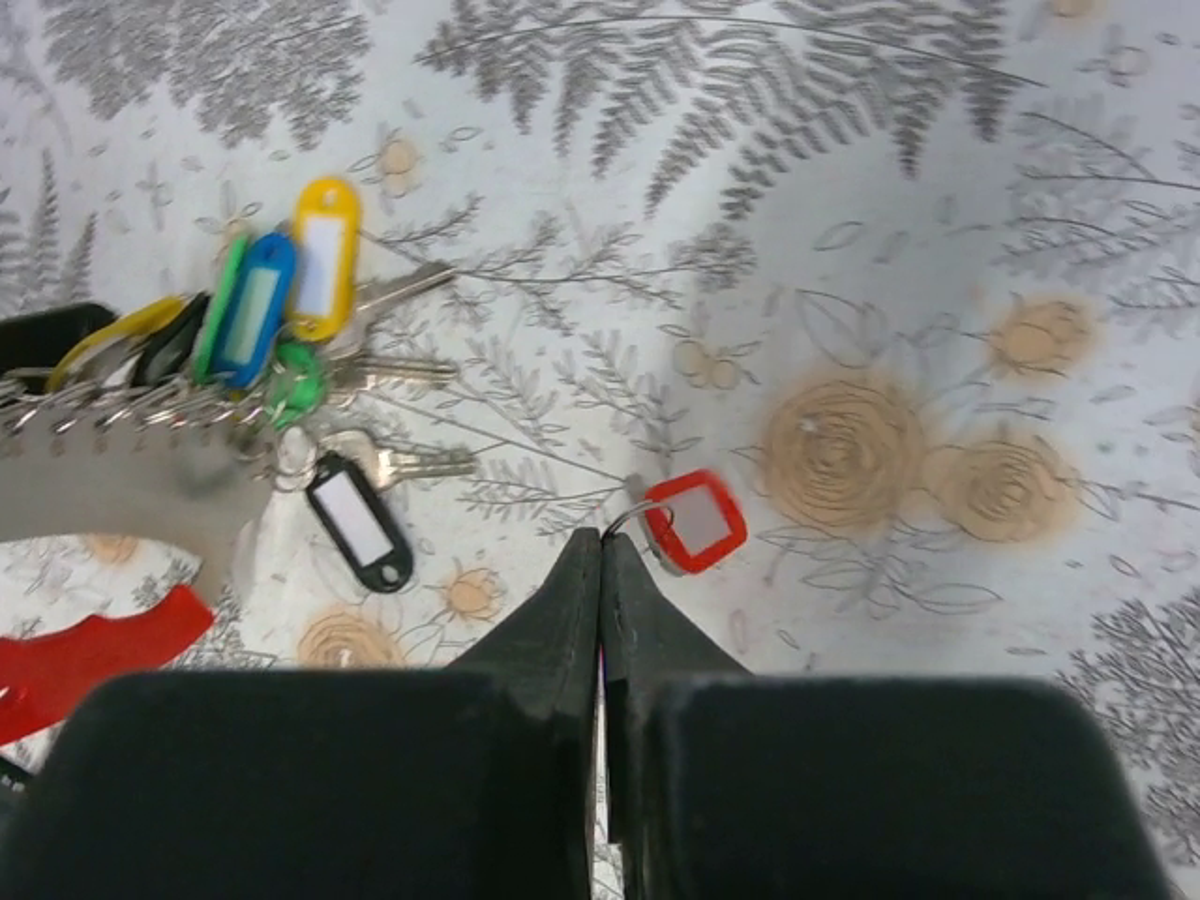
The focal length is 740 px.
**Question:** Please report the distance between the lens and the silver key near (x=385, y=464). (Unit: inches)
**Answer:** Around 9.0 inches.

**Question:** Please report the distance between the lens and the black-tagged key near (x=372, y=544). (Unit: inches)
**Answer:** Around 9.2 inches.

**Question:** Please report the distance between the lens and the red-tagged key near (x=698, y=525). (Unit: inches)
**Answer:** Around 8.1 inches.

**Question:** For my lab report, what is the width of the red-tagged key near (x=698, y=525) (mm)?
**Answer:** 25 millimetres

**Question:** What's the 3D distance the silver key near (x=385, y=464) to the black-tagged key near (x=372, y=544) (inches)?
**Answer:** I get 1.0 inches.

